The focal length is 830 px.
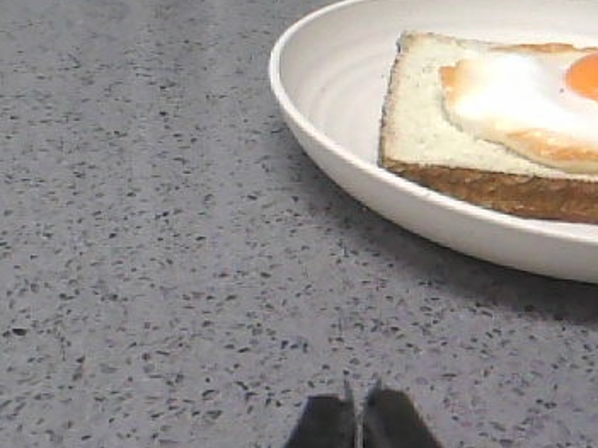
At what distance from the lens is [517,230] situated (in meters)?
0.199

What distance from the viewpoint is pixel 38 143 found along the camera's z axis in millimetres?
281

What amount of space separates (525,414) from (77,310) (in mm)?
110

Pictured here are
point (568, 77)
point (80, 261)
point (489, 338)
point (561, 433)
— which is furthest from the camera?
point (568, 77)

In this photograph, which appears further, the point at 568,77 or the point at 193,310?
the point at 568,77

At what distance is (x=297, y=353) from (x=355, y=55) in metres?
0.164

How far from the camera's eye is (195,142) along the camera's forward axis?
0.944 ft

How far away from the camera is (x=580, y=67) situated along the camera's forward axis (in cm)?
28.2

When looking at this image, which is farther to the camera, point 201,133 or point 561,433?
point 201,133

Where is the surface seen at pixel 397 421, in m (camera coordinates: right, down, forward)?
(0.013, 0.026, 0.109)

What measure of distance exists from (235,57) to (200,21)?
0.043 meters

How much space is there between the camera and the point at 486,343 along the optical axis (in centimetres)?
20.4

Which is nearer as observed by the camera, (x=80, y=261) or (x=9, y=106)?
(x=80, y=261)

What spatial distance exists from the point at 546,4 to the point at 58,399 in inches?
10.53

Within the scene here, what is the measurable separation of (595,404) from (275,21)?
259 mm

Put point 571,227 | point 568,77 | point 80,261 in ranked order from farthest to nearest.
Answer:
1. point 568,77
2. point 571,227
3. point 80,261

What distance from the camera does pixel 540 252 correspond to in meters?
0.203

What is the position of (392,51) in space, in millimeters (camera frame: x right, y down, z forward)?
(38, -70, 339)

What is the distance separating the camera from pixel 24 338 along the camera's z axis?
0.200 meters

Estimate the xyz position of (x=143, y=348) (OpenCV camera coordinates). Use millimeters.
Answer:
(-36, 29, 198)

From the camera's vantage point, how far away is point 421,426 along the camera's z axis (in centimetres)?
10.7

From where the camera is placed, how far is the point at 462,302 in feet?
0.716

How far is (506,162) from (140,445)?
0.137 metres
